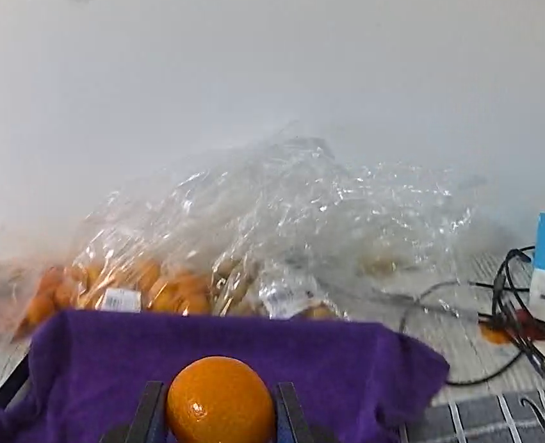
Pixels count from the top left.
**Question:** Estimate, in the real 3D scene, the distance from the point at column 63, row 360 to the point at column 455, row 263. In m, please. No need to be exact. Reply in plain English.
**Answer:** Approximately 0.41 m.

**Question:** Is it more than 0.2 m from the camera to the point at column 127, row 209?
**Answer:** yes

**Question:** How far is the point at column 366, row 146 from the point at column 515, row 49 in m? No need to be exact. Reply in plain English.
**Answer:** Roughly 0.23 m in a straight line.

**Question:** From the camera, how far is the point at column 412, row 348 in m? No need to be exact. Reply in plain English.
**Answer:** About 0.30 m.

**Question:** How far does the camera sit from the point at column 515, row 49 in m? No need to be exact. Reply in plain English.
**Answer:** Depth: 0.36 m.

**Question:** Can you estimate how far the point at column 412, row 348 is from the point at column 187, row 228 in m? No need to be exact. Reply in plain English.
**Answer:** Looks like 0.26 m.

